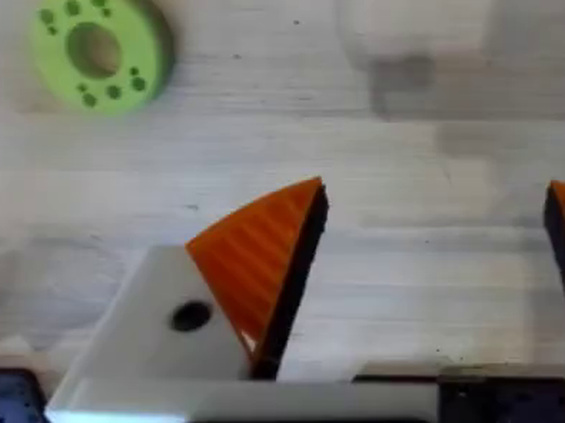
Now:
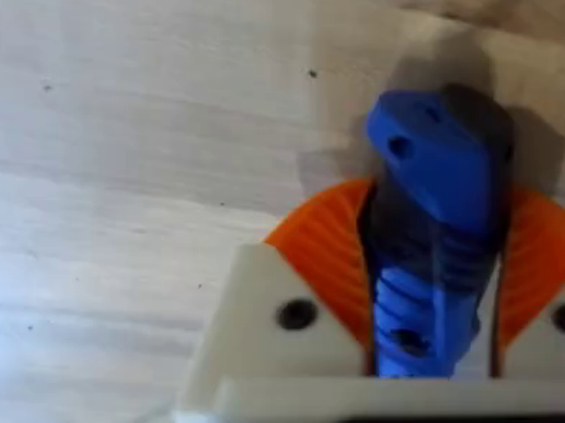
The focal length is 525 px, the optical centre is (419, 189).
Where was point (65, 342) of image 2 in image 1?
[437, 264]
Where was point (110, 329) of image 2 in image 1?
[467, 246]
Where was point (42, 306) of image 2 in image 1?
[431, 233]
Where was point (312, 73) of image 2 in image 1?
out of view
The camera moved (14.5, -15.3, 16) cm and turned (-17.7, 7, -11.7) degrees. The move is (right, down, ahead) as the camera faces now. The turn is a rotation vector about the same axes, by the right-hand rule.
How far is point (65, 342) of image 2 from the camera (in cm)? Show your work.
Match in image 1: (437, 264)
Lens distortion: small
Without the rotation = (437, 264) rotated by (17.7, -7, 11.7) degrees = (374, 97)
Shift in x = 374 - 65 = 309 px
Pixels from centre = 374 - 419 = -45 px
Depth = (focal length × move right - pixels from centre × move ahead) / shift = (525 × 14.5 - (-45) × 16) / 309 = (7612.5 - (-720)) / 309 = 8332.5 / 309 = 27.0 cm
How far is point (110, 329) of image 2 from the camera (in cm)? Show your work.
Match in image 1: (467, 246)
Lens distortion: small
Without the rotation = (467, 246) rotated by (17.7, -7, 11.7) degrees = (407, 85)
Shift in x = 407 - 110 = 297 px
Pixels from centre = 407 - 419 = -12 px
Depth = (focal length × move right - pixels from centre × move ahead) / shift = (525 × 14.5 - (-12) × 16) / 297 = (7612.5 - (-192)) / 297 = 7804.5 / 297 = 26.3 cm
